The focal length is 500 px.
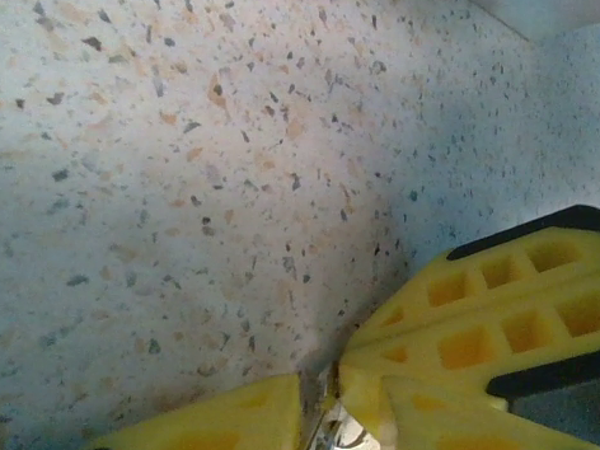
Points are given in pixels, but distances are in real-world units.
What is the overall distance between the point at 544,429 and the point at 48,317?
2.86 inches

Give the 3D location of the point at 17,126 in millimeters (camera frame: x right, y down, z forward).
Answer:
(-40, -14, 71)

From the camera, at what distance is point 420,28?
14.4cm

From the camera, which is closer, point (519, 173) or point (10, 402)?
point (10, 402)

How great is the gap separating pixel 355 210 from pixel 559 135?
16.0 cm

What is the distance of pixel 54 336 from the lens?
0.074 metres

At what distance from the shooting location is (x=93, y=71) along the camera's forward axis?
0.079 metres

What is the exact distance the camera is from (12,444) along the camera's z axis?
7.0 cm

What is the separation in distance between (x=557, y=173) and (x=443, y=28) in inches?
4.37

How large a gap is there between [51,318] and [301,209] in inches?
2.11

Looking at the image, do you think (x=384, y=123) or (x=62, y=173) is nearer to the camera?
(x=62, y=173)

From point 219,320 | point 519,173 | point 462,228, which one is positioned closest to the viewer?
point 219,320

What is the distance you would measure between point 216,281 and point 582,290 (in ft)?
0.233

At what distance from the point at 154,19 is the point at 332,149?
4.8 cm

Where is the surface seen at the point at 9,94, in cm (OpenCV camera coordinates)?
(-4.0, -1.8, 7.1)

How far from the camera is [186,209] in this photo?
0.090 meters

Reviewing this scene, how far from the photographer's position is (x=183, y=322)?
8.9cm

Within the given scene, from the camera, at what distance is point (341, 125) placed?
0.119 m

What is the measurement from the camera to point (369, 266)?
4.93 inches

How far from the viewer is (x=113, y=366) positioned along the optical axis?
0.080 meters

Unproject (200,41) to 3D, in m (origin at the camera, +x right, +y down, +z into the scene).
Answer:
(-0.018, -0.034, 0.092)

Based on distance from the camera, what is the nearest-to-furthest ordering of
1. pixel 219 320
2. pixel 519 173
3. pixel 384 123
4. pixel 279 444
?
1. pixel 279 444
2. pixel 219 320
3. pixel 384 123
4. pixel 519 173

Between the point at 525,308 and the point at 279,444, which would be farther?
the point at 525,308
